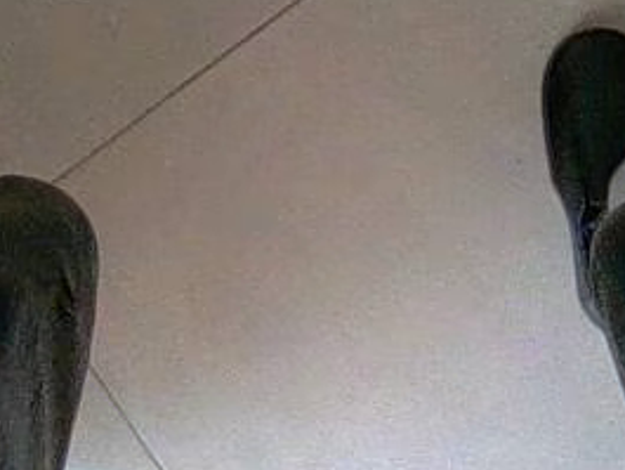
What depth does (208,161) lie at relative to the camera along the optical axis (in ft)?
2.181

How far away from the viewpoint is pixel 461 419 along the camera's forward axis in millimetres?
672

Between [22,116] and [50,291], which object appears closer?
[50,291]

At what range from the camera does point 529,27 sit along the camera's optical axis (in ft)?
1.991

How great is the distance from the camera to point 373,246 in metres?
0.657

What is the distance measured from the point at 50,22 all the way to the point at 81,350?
1.992 feet

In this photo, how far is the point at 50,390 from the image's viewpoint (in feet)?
0.277

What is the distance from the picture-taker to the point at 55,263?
0.086 m

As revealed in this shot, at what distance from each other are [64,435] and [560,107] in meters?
0.547

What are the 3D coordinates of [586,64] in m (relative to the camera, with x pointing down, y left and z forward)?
(-0.106, -0.169, 0.593)

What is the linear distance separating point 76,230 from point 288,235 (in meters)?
0.571

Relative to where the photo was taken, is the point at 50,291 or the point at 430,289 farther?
the point at 430,289

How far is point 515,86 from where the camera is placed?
61.7 cm

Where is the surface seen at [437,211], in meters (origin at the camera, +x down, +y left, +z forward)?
(-0.017, -0.083, 0.643)

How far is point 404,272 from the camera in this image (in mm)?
657

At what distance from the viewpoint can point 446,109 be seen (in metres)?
0.627

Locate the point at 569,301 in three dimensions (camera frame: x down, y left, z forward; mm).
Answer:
(43, -170, 642)

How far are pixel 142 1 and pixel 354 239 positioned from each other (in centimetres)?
21.8

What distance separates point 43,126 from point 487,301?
33.4 centimetres
